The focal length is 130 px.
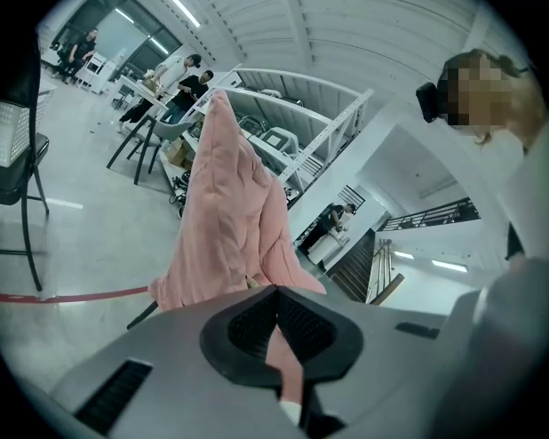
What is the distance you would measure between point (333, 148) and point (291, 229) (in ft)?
2.821

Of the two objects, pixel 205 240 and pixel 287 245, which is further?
pixel 287 245

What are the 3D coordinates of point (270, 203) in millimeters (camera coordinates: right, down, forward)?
(-20, -83, 672)

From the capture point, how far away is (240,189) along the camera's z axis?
0.374 meters

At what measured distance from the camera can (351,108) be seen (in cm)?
75.7

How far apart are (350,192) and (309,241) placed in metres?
4.762

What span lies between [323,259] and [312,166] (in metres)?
5.514

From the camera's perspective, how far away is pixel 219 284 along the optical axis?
15.3 centimetres

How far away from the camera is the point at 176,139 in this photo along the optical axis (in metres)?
1.550

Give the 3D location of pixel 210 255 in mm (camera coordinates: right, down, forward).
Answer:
(-81, 45, 155)

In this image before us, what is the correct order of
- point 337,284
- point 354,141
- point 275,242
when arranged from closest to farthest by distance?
point 275,242
point 354,141
point 337,284

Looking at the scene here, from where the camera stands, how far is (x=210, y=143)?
17.2 cm

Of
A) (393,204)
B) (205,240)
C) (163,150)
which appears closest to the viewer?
(205,240)

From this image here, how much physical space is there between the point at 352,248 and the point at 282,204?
113.17 inches

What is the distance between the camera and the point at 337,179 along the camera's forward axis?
4.044 feet

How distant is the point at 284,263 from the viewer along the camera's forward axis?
0.660 m

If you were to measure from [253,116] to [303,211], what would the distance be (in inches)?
42.35

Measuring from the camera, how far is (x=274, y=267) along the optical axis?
25.82 inches

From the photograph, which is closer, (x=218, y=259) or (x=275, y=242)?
(x=218, y=259)

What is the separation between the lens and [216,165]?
0.174 meters

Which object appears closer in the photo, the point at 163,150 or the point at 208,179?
the point at 208,179

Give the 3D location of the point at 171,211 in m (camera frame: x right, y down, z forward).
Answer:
(-1.084, -0.091, 1.217)

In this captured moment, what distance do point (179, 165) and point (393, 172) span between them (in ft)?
23.992
